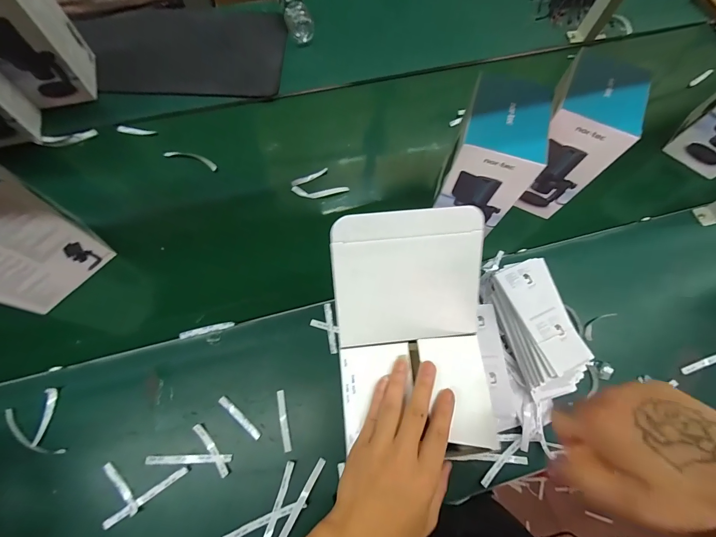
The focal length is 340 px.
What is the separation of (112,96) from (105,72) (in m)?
0.10

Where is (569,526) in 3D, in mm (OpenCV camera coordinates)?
(718, 876, 1147)

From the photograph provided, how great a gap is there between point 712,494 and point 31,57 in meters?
1.07

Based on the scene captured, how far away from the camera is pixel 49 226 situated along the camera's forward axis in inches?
19.64

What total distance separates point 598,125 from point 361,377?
1.625 ft

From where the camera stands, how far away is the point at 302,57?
3.598 ft

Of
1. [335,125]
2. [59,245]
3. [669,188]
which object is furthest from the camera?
[335,125]

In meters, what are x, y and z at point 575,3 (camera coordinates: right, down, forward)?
(0.569, -0.694, 0.883)

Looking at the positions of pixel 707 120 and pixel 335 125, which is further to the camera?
pixel 335 125

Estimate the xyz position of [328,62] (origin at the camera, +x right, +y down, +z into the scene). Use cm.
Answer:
(-10.0, -69.2, 113.6)

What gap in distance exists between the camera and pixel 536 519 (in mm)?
1158

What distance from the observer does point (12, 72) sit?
0.65 m

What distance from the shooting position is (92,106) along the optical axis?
754mm

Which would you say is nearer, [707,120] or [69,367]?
[69,367]

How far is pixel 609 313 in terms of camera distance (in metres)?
0.61

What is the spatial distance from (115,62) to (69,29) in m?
0.13

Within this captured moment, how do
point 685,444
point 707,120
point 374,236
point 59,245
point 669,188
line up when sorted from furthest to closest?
1. point 669,188
2. point 707,120
3. point 59,245
4. point 374,236
5. point 685,444

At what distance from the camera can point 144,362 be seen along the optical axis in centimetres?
56.8

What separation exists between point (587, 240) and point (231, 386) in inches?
28.07

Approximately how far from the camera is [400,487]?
10.42 inches

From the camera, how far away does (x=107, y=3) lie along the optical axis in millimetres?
1079

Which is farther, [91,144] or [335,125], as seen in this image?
[335,125]

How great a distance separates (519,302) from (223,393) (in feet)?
1.66
